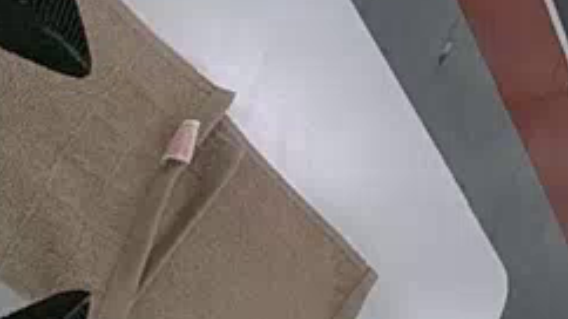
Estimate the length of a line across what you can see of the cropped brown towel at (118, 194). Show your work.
Actual size ≈ 17.0 cm
Edge pixels: (26, 293), (217, 89)
Size in the image = √((217 - 26)² + (293 - 89)²) = 279 px
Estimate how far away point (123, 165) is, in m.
0.310
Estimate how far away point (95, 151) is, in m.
0.299
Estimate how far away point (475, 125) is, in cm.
226.0
